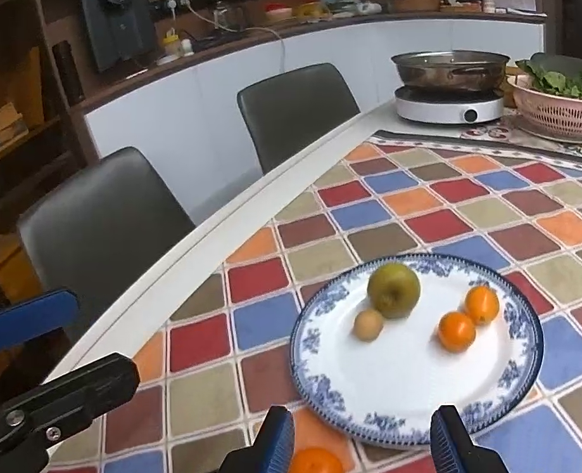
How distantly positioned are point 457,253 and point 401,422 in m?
0.223

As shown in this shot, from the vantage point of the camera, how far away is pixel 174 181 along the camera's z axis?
1139 millimetres

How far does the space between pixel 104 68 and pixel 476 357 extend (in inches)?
56.54

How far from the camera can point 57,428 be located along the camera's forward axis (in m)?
0.096

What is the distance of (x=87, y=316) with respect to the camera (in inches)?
30.67

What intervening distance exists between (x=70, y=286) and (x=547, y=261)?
877 millimetres

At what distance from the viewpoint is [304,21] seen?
1715 millimetres

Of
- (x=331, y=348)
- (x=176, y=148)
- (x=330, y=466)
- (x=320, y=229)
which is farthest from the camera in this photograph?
(x=176, y=148)

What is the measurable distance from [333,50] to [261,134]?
0.974m

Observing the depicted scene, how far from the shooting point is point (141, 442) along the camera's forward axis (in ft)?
0.969

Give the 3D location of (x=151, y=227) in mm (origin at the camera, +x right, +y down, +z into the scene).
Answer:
(-334, -31, 893)

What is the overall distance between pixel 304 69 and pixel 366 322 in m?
0.886

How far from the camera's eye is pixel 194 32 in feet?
4.920

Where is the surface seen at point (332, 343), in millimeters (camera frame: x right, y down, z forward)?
(35, 93, 332)

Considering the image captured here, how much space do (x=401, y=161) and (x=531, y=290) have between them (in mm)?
373

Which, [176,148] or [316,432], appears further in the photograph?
[176,148]

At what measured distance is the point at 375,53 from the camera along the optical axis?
192.3 centimetres

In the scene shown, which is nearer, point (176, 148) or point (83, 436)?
point (83, 436)

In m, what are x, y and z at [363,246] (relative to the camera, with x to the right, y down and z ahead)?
(0.086, 0.011, 0.458)

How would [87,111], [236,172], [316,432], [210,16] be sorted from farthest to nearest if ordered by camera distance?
[210,16] → [236,172] → [87,111] → [316,432]

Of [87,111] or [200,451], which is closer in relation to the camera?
[200,451]

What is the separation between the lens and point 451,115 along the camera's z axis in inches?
28.54

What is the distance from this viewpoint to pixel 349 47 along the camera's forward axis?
1.735m
